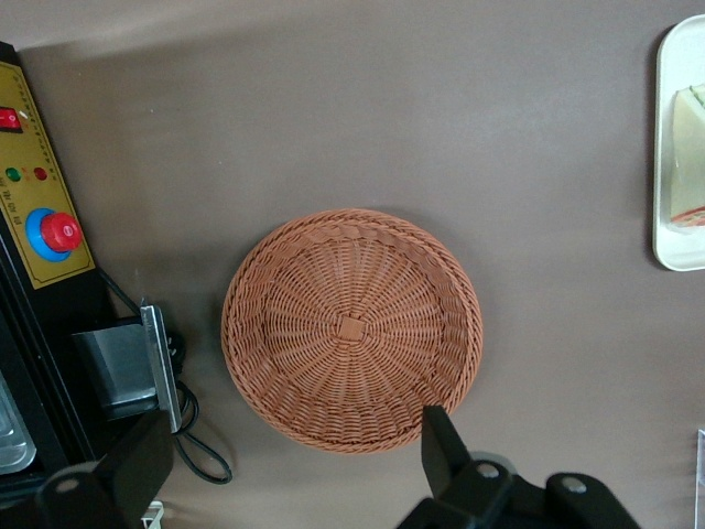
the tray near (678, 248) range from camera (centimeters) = 49
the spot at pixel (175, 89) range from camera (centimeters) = 47
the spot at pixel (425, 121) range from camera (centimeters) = 47
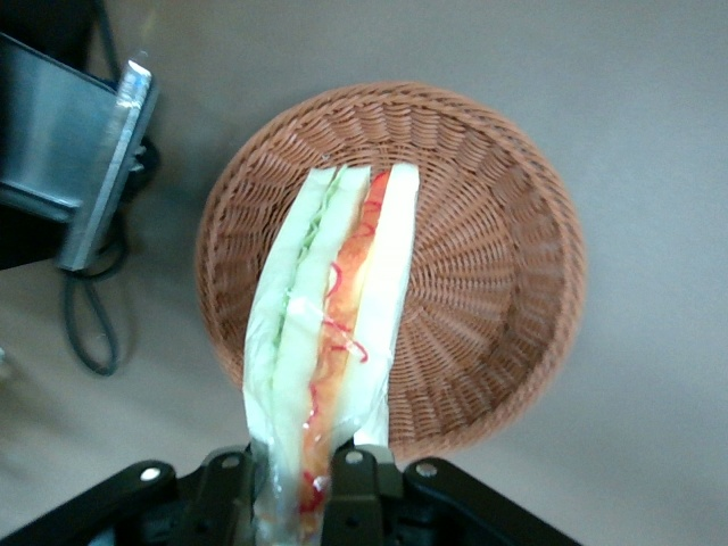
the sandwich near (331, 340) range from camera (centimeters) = 13
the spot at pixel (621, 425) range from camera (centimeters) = 40
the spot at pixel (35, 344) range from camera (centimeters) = 44
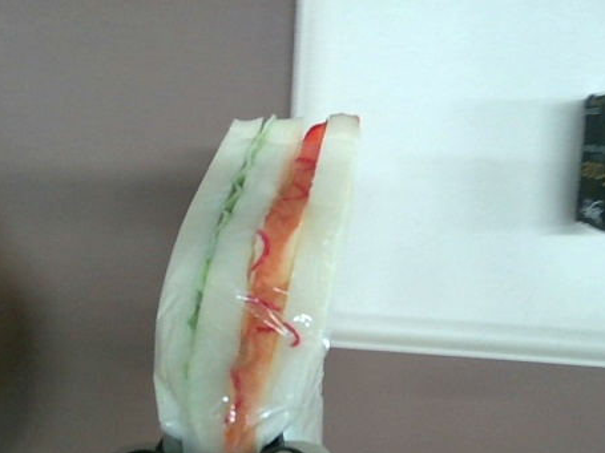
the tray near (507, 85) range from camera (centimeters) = 30
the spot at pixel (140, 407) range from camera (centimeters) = 36
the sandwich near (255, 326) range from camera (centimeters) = 13
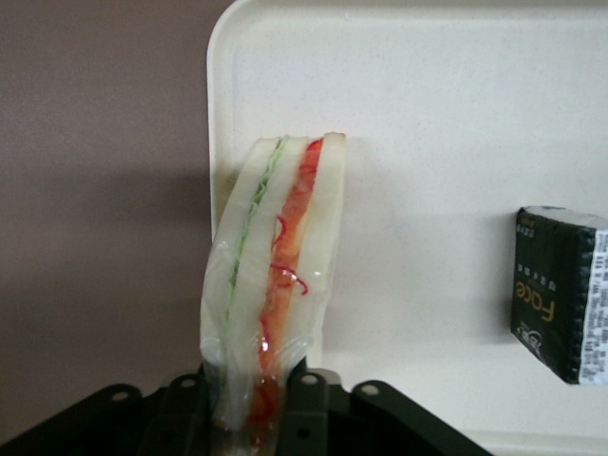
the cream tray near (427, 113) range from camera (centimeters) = 19
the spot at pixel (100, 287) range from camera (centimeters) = 23
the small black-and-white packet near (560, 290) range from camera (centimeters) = 16
